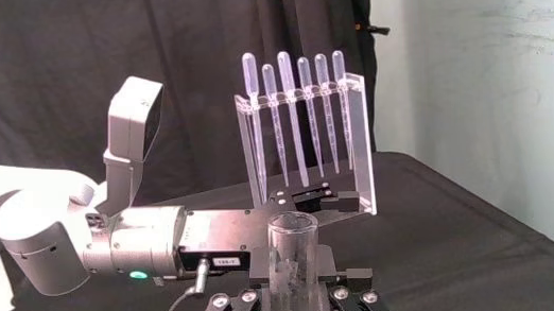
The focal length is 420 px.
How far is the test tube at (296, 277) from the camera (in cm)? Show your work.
Physical span ≈ 1.7 cm
Endpoints: (270, 278), (317, 277)
Span in the image = √((317 - 270)² + (278 - 277)²) = 47 px
Depth = focal length · physical span / span in the image = 420 · 1.7 / 47 = 15.2 cm
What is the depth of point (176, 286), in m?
0.490
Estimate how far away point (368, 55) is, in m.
1.158
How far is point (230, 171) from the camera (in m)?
1.258
